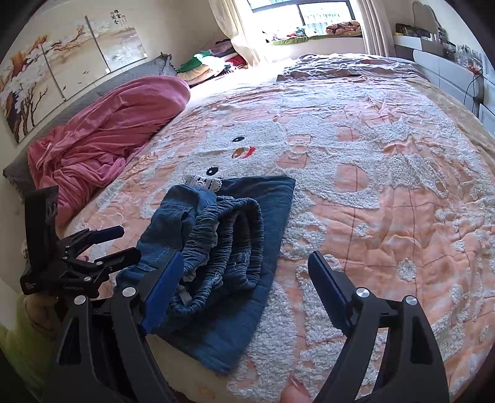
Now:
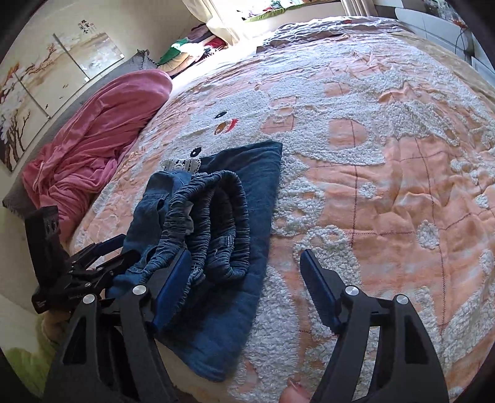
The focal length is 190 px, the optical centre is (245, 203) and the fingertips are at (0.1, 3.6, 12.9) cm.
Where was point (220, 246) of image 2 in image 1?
[238, 260]
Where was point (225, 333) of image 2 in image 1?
[235, 333]
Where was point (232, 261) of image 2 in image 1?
[247, 274]
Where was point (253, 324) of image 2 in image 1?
[257, 328]
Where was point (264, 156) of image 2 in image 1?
[280, 189]
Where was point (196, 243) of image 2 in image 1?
[219, 255]
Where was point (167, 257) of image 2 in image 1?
[195, 264]
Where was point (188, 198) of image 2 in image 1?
[218, 217]
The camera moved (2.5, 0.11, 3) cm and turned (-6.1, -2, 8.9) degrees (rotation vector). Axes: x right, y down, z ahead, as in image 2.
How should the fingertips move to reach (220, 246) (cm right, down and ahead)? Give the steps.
Match in image 1: (238, 260)
Lens distortion: small
Corrected for the turn = (238, 260) rotated by (6.1, 2, -8.9) degrees = (252, 239)
Disparity in x = 252 - 220 = 32 px
Pixels from centre = 252 - 245 = 7 px
Depth = (focal length * move right - pixels from centre * move ahead) / disparity = (190 * 2.5 - 7 * 3) / 32 = (475 - 21) / 32 = 454 / 32 = 14.2 cm
Right of the camera = (x - centre x) * depth / focal length = (220 - 245) * 14.2 / 190 = -1.9 cm
Down from the camera = (y - centre y) * depth / focal length = (246 - 203) * 14.2 / 190 = 3.2 cm
Offset = (right, down, depth) - fingertips = (-1.9, 3.2, 14.2) - (0.1, 3.6, 12.9) = (-2.0, -0.4, 1.3) cm
Between the fingers? maybe
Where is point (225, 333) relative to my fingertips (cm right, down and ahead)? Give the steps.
Match in image 1: (235, 333)
Lens distortion: too large to triangulate
Depth by eye: about 11.1 cm
Right of the camera: about -1.4 cm
Down from the camera: about 9.1 cm
Offset = (right, down, depth) - fingertips = (-1.4, 9.1, 11.1) - (0.1, 3.6, 12.9) = (-1.5, 5.5, -1.8) cm
Between the fingers? no
